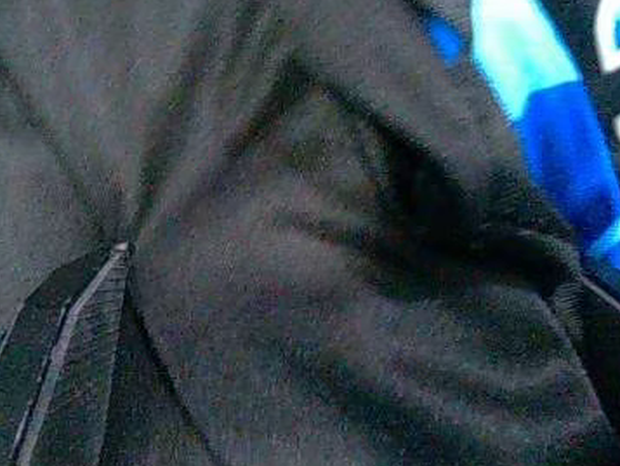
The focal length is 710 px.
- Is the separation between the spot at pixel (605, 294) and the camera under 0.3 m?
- yes
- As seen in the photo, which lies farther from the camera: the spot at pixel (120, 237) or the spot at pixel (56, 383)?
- The spot at pixel (120, 237).
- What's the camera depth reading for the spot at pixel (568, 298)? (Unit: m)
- I'd say 0.110 m.
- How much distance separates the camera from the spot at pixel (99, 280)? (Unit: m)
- That's 0.093 m.
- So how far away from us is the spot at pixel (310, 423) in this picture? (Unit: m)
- It's roughly 0.103 m from the lens.
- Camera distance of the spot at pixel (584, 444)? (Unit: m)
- I'd estimate 0.095 m.
